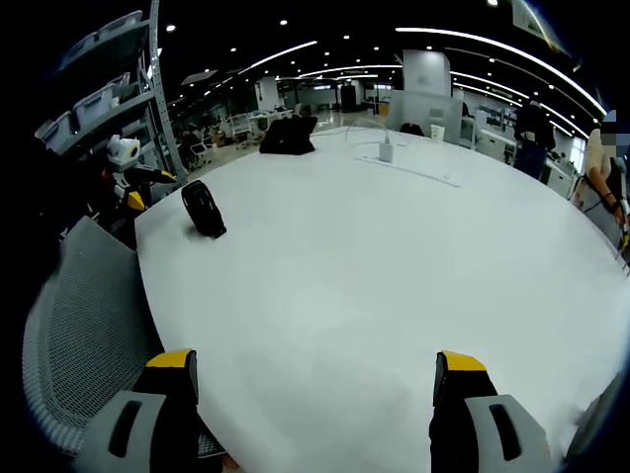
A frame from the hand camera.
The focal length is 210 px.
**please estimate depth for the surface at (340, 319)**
Approximately 18.7 cm

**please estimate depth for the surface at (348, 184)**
Approximately 42.6 cm

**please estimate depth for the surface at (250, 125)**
Approximately 361.7 cm

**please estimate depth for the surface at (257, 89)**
Approximately 441.3 cm

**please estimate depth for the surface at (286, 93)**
Approximately 460.8 cm

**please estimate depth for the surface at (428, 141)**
Approximately 78.3 cm

